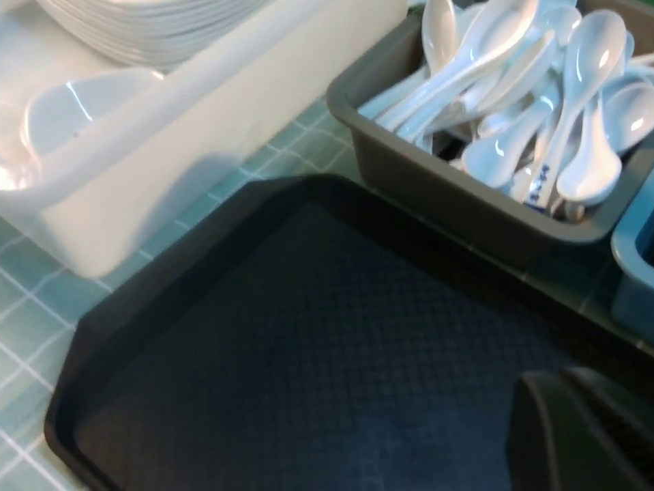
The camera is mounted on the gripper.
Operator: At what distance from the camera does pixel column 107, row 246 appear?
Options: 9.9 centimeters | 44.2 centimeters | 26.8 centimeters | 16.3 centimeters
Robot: 44.2 centimeters
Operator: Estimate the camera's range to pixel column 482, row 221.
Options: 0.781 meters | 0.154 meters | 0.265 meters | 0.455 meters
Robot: 0.455 meters
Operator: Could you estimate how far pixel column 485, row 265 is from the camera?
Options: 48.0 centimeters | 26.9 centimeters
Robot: 48.0 centimeters
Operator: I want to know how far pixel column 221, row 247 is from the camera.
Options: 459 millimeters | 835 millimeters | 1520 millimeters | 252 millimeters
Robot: 459 millimeters
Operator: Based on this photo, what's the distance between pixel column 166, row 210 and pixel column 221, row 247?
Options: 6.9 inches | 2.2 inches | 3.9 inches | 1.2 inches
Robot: 2.2 inches
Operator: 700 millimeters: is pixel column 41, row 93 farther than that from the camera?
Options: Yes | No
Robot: No
